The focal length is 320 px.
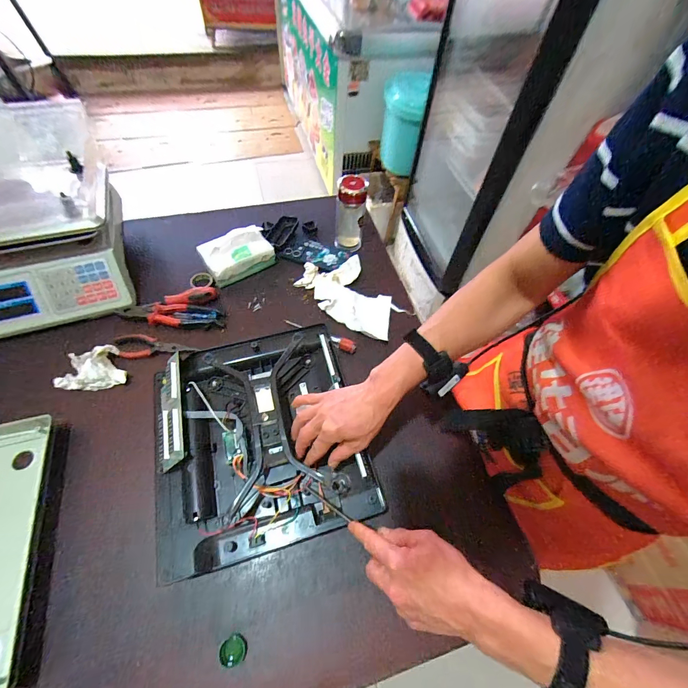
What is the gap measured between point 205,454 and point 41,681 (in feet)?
0.968

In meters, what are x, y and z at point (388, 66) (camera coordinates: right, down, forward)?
(0.243, -1.497, 1.750)

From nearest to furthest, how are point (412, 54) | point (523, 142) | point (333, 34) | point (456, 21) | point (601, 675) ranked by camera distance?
point (601, 675), point (523, 142), point (456, 21), point (333, 34), point (412, 54)

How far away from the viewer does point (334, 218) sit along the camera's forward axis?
84.6cm

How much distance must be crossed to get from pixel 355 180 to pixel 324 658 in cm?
80.7

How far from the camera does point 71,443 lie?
541 millimetres

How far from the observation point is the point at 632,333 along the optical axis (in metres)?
0.258

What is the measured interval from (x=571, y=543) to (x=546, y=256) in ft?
1.216

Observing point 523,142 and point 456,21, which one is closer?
point 523,142

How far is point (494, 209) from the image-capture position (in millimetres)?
1091

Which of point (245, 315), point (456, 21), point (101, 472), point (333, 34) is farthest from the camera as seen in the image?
point (333, 34)

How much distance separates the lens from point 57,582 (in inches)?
17.52

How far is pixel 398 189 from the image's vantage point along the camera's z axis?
162.2cm

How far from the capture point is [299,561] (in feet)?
1.604

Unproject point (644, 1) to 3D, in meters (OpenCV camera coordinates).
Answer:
(0.631, -0.718, 0.680)

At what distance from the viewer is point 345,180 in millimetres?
685

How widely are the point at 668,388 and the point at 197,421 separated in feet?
1.818

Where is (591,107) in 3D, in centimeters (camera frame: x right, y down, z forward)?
(65.2, -62.4, 85.4)

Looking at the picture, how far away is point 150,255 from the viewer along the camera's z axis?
800 millimetres

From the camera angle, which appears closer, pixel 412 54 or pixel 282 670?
pixel 282 670

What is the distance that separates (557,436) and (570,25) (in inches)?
36.75

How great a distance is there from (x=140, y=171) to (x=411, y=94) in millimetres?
1805
